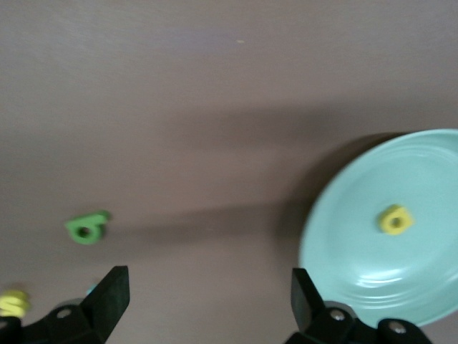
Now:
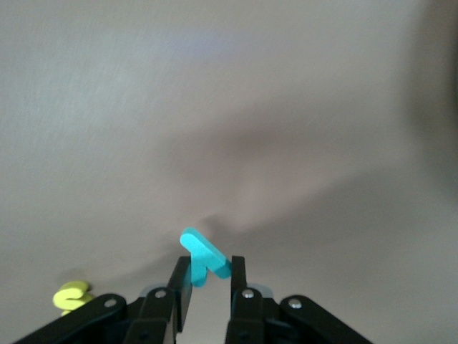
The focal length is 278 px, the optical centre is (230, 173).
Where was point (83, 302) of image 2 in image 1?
[23, 310]
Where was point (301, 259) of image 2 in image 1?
[185, 309]
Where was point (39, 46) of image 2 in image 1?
[28, 137]
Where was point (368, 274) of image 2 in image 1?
[228, 327]
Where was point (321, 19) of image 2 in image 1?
[232, 171]
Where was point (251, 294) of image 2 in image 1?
on the gripper
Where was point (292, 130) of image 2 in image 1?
[197, 232]
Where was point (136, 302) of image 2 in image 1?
on the gripper
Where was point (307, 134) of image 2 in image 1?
[206, 236]
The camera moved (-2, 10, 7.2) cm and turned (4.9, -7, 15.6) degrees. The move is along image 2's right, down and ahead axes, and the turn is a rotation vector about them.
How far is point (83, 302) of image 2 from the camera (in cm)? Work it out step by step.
Same point in image 1: (23, 310)
Lens distortion: small
Corrected for the turn = (23, 310) rotated by (-4.9, 7, -15.6) degrees = (107, 376)
Parallax in y = 376 − 302 = 74 px
Pixels from centre = 376 − 173 = 203 px
Depth = (focal length × move down − pixels from centre × move ahead) / parallax = (278 × 10 − 203 × 7.2) / 74 = (2780 − 1461.6) / 74 = 1318.4 / 74 = 17.8 cm
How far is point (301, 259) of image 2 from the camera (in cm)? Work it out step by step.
Same point in image 1: (185, 309)
Lens distortion: small
Corrected for the turn = (185, 309) rotated by (-4.9, 7, -15.6) degrees = (261, 342)
Parallax in y = 342 − 259 = 83 px
Pixels from centre = 342 − 173 = 169 px
Depth = (focal length × move down − pixels from centre × move ahead) / parallax = (278 × 10 − 169 × 7.2) / 83 = (2780 − 1216.8) / 83 = 1563.2 / 83 = 18.8 cm
